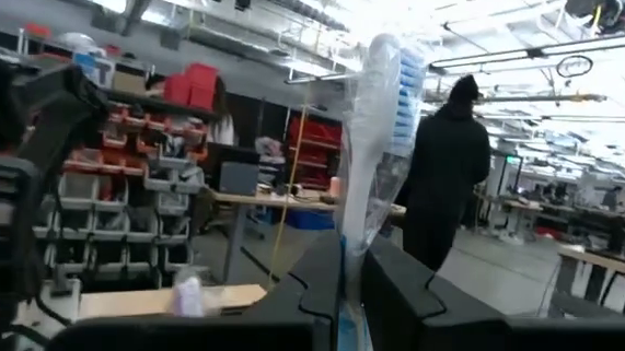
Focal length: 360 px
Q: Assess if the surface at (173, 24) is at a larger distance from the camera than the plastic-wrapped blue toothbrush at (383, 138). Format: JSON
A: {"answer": true}
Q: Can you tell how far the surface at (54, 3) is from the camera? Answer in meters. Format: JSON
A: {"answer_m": 3.880}
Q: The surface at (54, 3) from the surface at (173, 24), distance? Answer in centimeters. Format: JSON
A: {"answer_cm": 121.9}
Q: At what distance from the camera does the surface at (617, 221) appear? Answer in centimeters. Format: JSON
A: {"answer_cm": 220.7}
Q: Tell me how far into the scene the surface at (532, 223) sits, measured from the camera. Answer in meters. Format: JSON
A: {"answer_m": 5.067}
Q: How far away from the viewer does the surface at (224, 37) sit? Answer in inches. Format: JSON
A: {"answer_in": 181.8}
